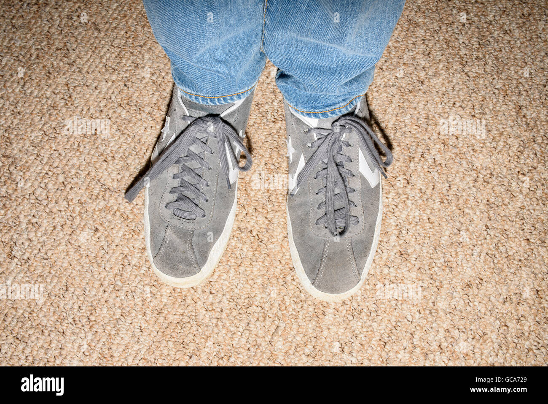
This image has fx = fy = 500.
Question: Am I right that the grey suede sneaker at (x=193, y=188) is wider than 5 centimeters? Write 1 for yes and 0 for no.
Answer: 1

